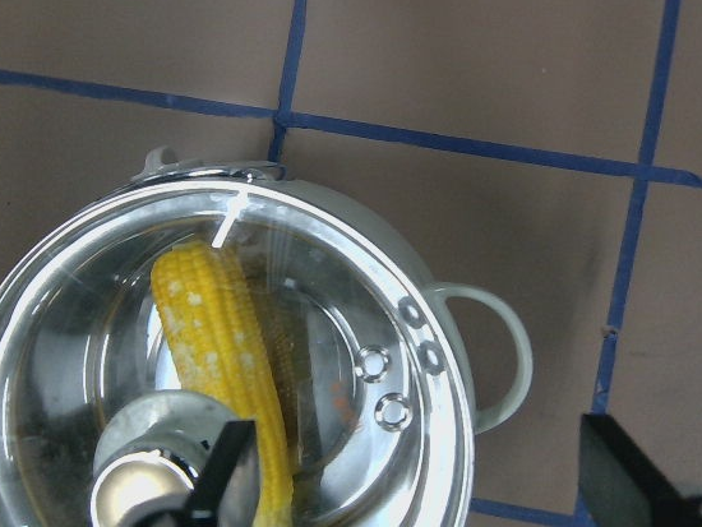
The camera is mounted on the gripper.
fingertips to the pot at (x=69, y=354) along approach axis - 0.16 meters
fingertip aim correction toward the corn - left: 0.10 meters / up: 0.00 meters
fingertip plane to the corn - 0.15 meters
